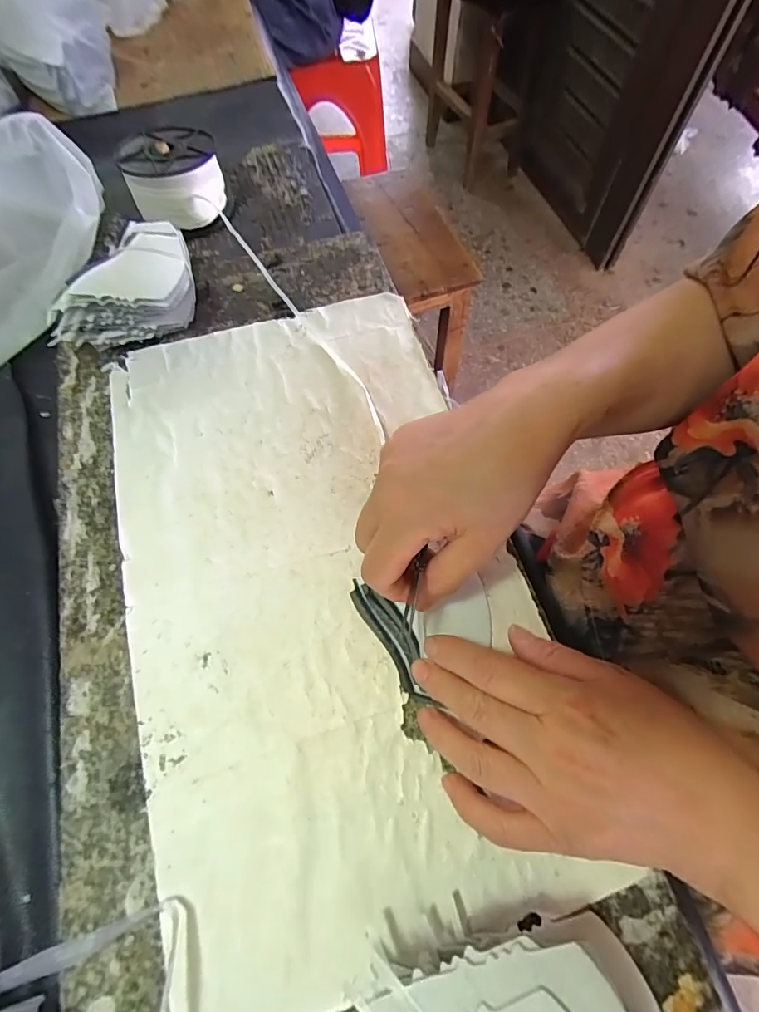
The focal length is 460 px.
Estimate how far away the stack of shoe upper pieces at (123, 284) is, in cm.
38.6
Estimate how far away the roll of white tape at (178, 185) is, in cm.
45.7
